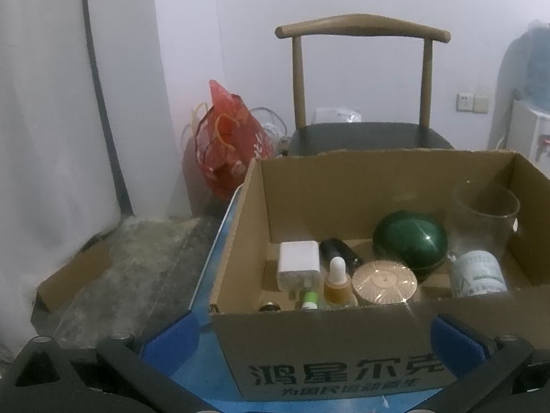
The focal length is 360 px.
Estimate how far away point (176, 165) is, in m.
1.23
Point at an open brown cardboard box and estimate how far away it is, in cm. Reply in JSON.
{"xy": [328, 361], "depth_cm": 22.4}
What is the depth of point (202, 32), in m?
1.26
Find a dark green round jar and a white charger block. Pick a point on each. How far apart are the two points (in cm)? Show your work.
Dark green round jar: pixel (410, 240), depth ≈ 34.5 cm
White charger block: pixel (298, 264), depth ≈ 35.5 cm
Gap in the image plane ≈ 11.2 cm
Depth gap = 35.5 - 34.5 = 1.0 cm
Straight-line distance = sqrt(gap in the image plane^2 + depth gap^2) = sqrt(11.2^2 + 1.0^2) = 11.2 cm
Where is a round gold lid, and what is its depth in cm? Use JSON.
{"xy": [384, 282], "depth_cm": 30.5}
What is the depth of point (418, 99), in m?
1.59
